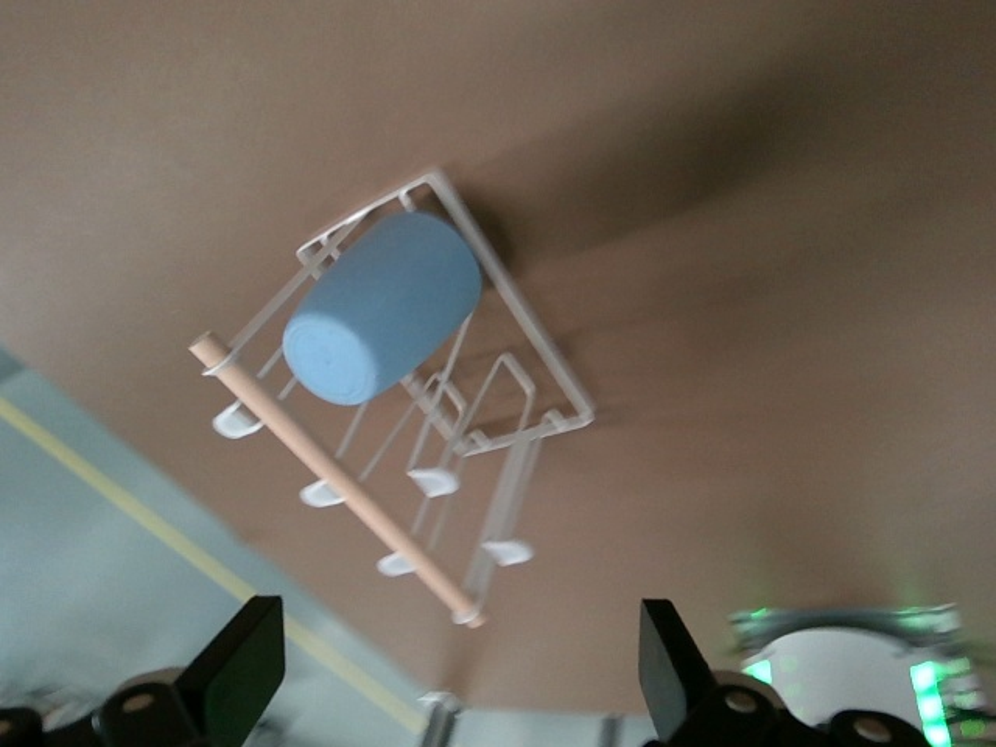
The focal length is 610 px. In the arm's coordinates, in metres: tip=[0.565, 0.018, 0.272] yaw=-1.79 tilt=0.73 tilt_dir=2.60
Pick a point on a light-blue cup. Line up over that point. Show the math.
Light-blue cup: at (399, 291)
Going straight down, the gripper lands at: (603, 180)
Error right in the image ≈ -0.090 m
Error up in the image ≈ -0.025 m
Image right, in the arm's axes = (cos(yaw), sin(yaw)) = (cos(-1.79), sin(-1.79)) = (-0.217, -0.976)
Image up, in the arm's axes = (-sin(yaw), cos(yaw)) = (0.976, -0.217)
Move = error right × image right + error up × image up = -0.090 × (-0.217, -0.976) + (-0.025) × (0.976, -0.217) = (-0.005, 0.093) m
Goal = tip + move = (0.565, 0.018) + (-0.005, 0.093) = (0.560, 0.111) m
Distance to move = √((-0.005)² + 0.093²) = 0.093 m
Already lined up (within 0.02 m)? 0.093 ≥ 0.02, so no
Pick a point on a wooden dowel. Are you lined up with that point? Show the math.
Wooden dowel: at (209, 349)
Going straight down, the gripper lands at: (603, 180)
Error right in the image ≈ -0.160 m
Error up in the image ≈ -0.024 m
Image right, in the arm's axes = (cos(yaw), sin(yaw)) = (cos(-1.79), sin(-1.79)) = (-0.217, -0.976)
Image up, in the arm's axes = (-sin(yaw), cos(yaw)) = (0.976, -0.217)
Move = error right × image right + error up × image up = -0.160 × (-0.217, -0.976) + (-0.024) × (0.976, -0.217) = (0.011, 0.161) m
Goal = tip + move = (0.565, 0.018) + (0.011, 0.161) = (0.576, 0.179) m
Distance to move = √(0.011² + 0.161²) = 0.161 m
Lined up (within 0.02 m)? 0.161 ≥ 0.02, so no
